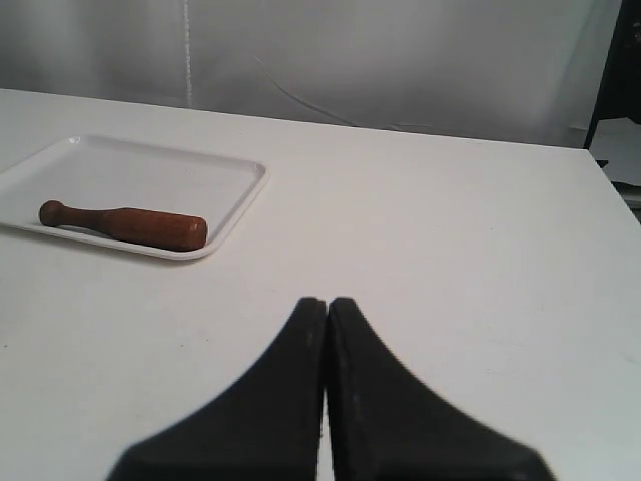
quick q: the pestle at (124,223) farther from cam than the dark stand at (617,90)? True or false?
false

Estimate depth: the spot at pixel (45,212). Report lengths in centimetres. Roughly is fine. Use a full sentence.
Seen from the camera, the spot at pixel (45,212) lies at a depth of 45 centimeters.

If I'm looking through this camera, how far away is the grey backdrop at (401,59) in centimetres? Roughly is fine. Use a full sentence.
The grey backdrop at (401,59) has a depth from the camera of 75 centimeters.

